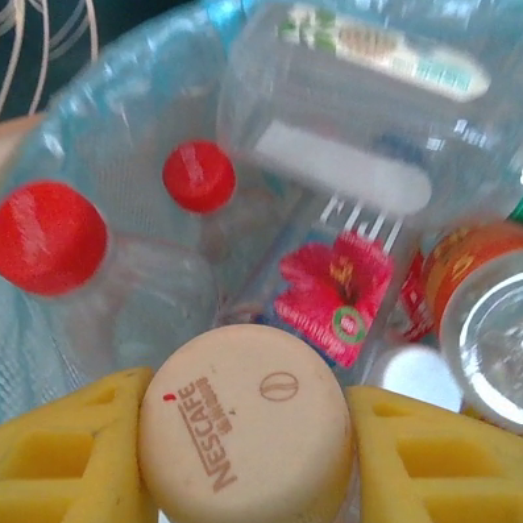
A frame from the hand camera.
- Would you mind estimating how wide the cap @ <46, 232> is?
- 31 mm or so.
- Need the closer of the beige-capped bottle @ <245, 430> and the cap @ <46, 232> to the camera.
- Looks like the beige-capped bottle.
